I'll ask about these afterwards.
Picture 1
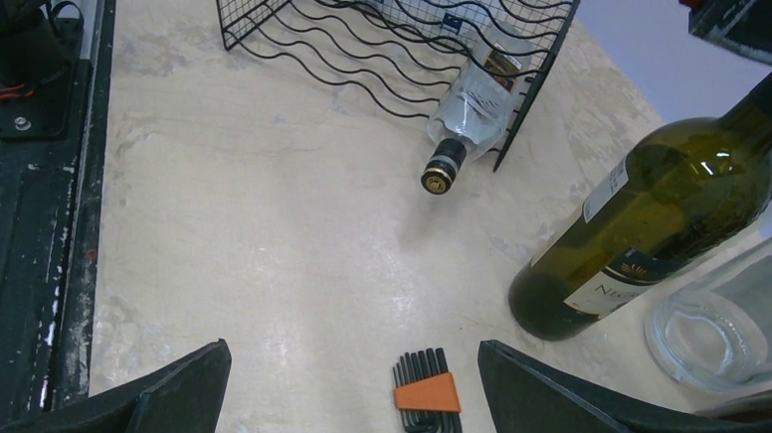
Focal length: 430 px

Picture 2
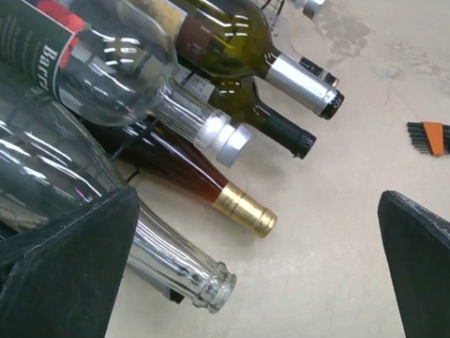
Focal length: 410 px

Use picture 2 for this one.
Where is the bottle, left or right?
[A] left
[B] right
A
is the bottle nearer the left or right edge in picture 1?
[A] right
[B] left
A
